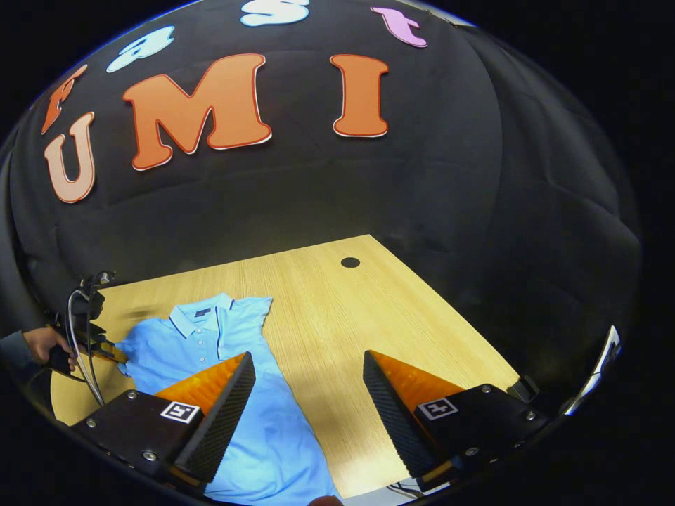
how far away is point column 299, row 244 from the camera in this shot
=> 677 mm
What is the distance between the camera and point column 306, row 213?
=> 619 mm
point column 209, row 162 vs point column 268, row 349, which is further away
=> point column 209, row 162
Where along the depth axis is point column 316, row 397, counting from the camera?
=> 263 mm
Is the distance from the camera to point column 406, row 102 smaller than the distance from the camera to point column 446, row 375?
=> nope
